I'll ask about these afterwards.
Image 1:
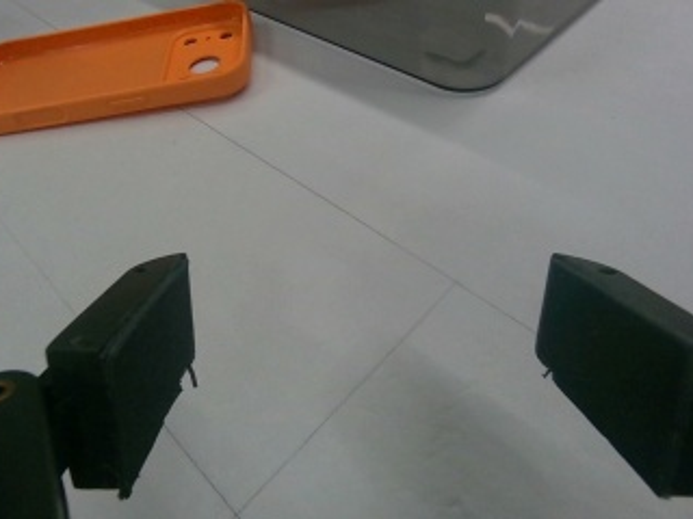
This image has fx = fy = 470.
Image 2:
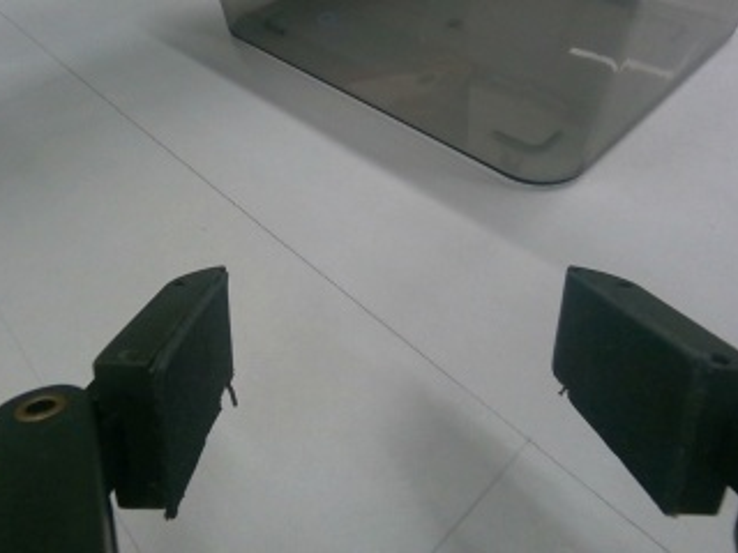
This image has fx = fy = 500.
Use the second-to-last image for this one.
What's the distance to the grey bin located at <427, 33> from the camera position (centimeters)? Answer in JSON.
{"answer_cm": 23.7}

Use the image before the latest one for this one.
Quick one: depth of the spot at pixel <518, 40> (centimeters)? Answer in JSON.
{"answer_cm": 22.7}

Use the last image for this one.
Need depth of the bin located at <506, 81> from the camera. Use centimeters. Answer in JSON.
{"answer_cm": 17.5}

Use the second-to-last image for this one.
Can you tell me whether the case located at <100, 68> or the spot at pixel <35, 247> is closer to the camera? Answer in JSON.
{"answer": "spot at pixel <35, 247>"}

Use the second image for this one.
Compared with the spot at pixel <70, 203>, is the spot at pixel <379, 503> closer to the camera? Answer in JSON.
{"answer": true}

